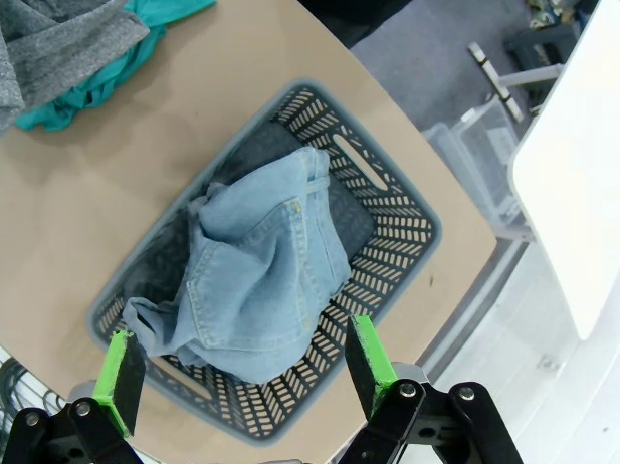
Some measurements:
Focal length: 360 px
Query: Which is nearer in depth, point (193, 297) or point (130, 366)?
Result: Point (130, 366)
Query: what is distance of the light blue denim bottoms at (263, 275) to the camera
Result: 30.8 centimeters
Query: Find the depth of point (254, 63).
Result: 40.9 centimeters
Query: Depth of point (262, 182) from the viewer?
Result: 30.6 centimeters
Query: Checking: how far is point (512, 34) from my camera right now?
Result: 160.8 centimeters
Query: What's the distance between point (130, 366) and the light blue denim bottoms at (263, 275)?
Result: 19.8 centimeters
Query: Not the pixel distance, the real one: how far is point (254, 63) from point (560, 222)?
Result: 65.9 centimeters
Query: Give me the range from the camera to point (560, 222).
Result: 63.8 centimeters
